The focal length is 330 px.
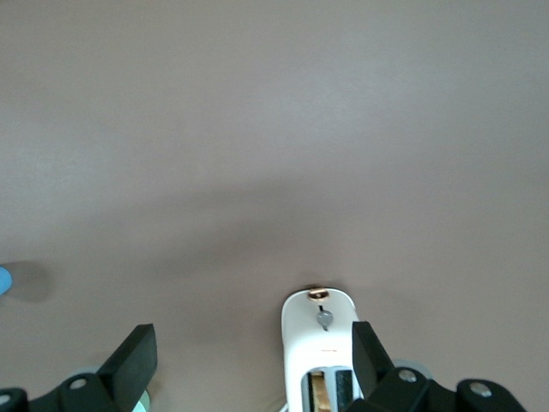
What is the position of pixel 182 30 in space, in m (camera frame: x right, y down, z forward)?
(-0.158, -0.296, 0.552)

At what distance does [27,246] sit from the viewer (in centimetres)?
63.9

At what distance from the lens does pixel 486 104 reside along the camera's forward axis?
555 mm

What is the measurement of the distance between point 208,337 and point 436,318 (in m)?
0.45

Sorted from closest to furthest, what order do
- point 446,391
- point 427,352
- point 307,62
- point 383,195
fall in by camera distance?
point 446,391, point 307,62, point 383,195, point 427,352

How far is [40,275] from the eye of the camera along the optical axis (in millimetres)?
651

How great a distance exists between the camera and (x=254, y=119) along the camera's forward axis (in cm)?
57.6

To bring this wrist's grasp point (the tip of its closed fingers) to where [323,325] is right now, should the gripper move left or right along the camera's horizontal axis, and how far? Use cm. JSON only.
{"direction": "right", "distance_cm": 8.0}

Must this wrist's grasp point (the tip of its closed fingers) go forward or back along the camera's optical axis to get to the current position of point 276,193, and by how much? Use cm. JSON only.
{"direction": "forward", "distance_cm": 43.6}

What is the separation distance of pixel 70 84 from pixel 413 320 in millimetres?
764

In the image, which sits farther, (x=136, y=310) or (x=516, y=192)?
(x=136, y=310)

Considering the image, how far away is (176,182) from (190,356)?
0.36 metres

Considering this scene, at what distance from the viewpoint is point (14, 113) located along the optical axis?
1.929 feet

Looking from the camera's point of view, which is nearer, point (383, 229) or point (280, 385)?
point (383, 229)

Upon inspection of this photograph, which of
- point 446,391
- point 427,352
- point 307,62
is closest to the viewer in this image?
point 446,391

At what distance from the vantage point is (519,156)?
569 millimetres

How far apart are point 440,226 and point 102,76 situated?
0.65m

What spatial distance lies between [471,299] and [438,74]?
0.42 metres

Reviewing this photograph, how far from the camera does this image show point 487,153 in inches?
22.46

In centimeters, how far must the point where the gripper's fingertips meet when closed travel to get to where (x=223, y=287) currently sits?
49.4

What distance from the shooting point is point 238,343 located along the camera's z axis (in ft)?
2.17

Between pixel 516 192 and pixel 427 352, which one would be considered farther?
pixel 427 352

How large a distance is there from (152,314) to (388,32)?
670mm

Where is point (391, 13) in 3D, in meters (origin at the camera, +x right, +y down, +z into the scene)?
(0.186, -0.315, 0.534)

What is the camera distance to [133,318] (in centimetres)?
66.1

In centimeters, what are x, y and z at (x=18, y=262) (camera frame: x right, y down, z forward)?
(-50.8, 10.8, 64.7)

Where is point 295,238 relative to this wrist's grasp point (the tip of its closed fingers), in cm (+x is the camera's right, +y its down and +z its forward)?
(4.6, -0.3, 45.1)
